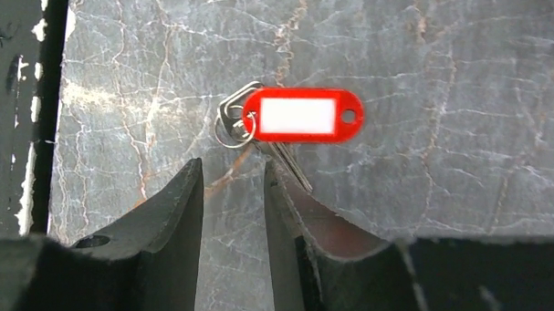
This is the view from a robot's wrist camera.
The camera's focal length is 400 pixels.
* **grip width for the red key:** 22 mm
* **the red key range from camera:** 160 mm
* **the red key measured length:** 49 mm
